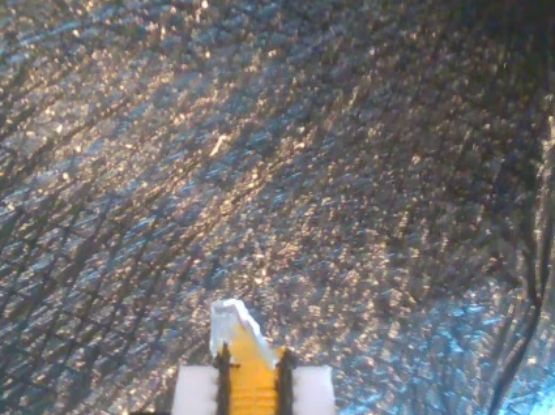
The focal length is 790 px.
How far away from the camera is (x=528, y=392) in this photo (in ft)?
1.172

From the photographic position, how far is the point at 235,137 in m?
0.312

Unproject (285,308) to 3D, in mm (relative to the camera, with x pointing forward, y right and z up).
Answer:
(322, 3, -41)

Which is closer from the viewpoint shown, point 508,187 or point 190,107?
point 190,107

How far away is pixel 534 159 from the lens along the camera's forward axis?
357mm

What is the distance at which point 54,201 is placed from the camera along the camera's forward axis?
292mm

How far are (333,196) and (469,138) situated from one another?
6.8 cm

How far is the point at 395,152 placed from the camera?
0.335 meters

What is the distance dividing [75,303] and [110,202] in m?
0.040

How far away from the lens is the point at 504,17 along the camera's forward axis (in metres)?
0.348

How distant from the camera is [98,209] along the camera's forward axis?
297mm

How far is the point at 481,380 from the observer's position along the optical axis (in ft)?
1.146

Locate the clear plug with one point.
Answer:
(237, 328)

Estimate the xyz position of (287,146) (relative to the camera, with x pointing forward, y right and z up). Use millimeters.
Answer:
(319, 4, 24)

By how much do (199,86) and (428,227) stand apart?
11.5cm

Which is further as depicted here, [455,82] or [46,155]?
[455,82]

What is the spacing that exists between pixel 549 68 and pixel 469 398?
15.0 centimetres
